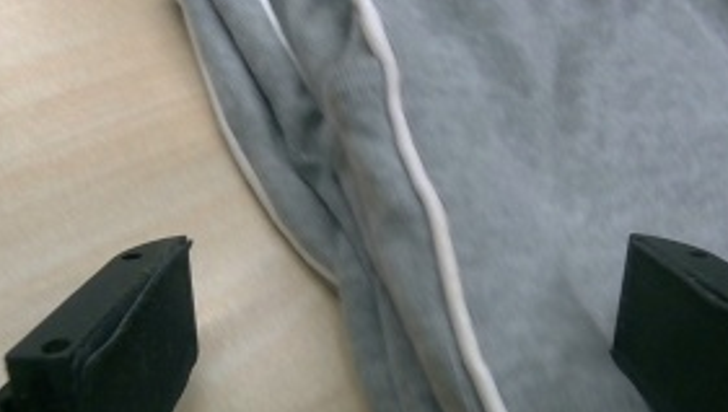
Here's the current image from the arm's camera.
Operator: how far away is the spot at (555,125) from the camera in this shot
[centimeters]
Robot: about 13.4 centimeters
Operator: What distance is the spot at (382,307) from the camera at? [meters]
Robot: about 0.093 meters
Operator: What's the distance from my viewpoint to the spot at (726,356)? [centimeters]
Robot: about 7.0 centimeters
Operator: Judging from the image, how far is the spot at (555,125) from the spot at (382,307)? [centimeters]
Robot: about 6.9 centimeters
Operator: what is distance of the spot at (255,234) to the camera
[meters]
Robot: about 0.115 meters
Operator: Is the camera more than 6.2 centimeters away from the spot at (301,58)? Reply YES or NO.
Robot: YES
